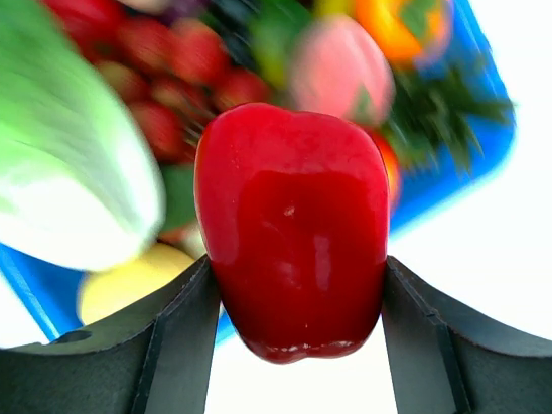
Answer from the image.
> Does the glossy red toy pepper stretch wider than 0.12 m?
No
